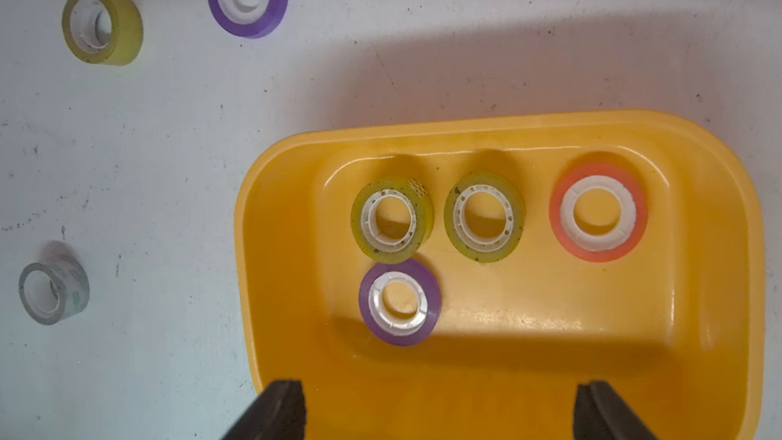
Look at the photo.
1. Range to the storage box located at (727, 258)? Use mm.
Around 196 millimetres.
2. is the storage box located at (727, 258) left of the jaws
Reply YES or NO.
NO.
